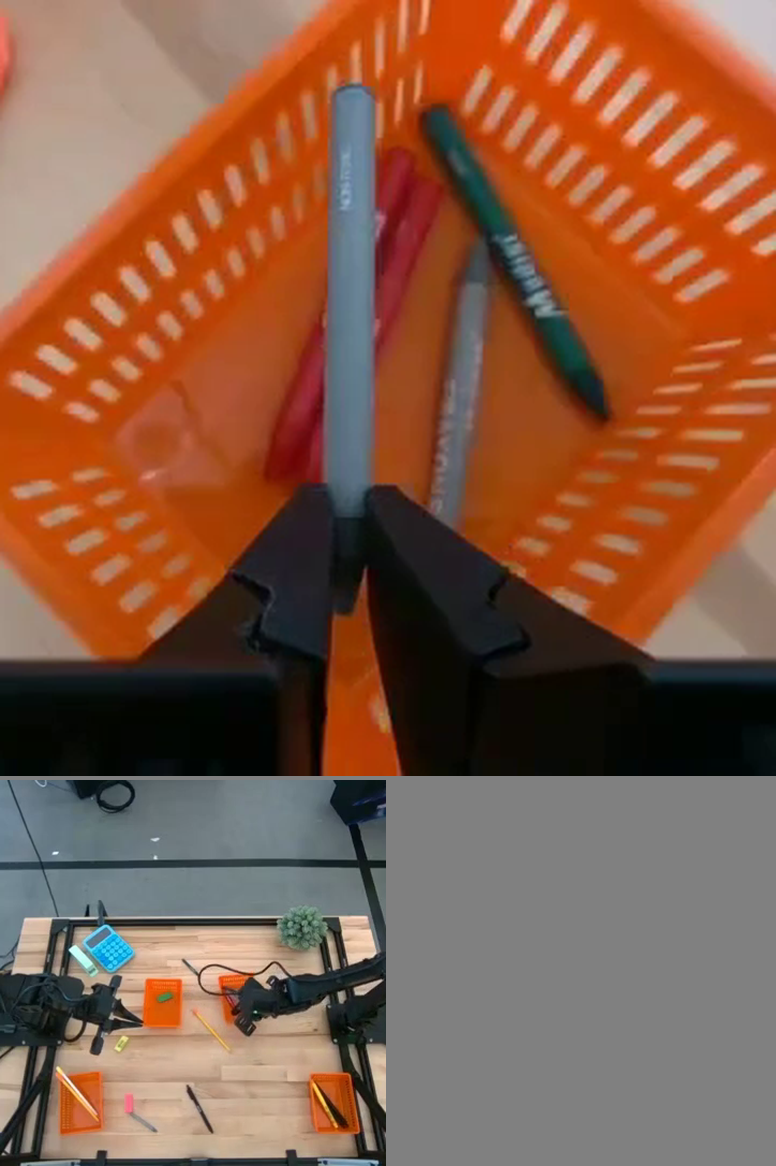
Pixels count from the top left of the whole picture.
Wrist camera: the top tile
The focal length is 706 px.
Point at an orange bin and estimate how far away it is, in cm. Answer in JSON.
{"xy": [724, 283], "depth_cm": 16.1}
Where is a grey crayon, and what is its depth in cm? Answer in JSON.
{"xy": [352, 292], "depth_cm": 11.3}
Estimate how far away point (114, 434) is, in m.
0.173
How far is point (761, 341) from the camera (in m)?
0.150
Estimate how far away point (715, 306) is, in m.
0.165
